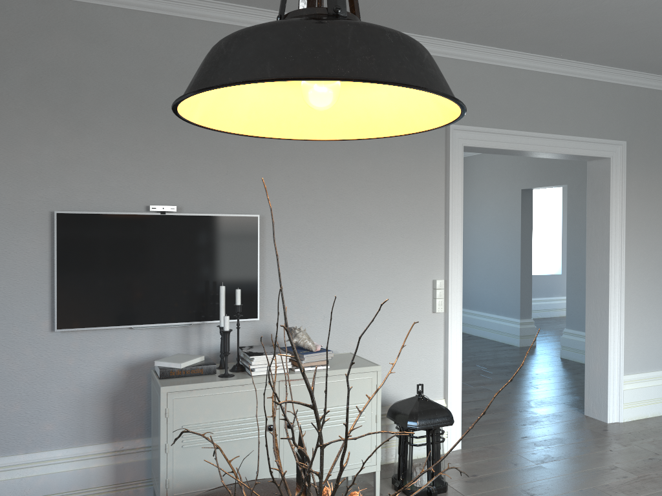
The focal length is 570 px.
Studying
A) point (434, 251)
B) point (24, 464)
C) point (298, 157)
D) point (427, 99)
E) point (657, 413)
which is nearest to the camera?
point (427, 99)

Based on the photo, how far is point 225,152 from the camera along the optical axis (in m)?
3.25

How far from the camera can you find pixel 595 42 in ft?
12.4

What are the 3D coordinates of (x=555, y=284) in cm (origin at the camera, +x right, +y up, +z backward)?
(407, -73, -1039)

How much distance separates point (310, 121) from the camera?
1.23 meters

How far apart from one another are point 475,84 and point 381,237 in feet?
4.21

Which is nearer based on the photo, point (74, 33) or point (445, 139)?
point (74, 33)

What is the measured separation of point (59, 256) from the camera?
9.47 feet

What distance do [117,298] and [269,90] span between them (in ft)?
7.10

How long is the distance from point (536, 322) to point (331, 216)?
7.22m

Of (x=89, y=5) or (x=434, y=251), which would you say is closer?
(x=89, y=5)

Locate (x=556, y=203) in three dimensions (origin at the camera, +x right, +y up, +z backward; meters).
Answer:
(4.15, 0.76, -10.54)

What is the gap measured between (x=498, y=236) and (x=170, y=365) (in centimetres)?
606

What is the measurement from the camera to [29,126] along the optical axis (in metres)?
2.86

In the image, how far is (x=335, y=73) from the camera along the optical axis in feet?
2.53

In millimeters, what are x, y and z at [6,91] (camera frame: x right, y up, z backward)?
(-1593, 752, -2817)

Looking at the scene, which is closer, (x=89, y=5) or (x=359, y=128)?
(x=359, y=128)

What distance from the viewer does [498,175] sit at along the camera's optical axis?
7.96m

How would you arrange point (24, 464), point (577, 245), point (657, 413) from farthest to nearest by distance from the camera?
point (577, 245) → point (657, 413) → point (24, 464)

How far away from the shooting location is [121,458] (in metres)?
3.03

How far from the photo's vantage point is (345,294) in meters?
3.57

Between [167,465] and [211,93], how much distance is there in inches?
83.1

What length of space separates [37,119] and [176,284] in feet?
3.54
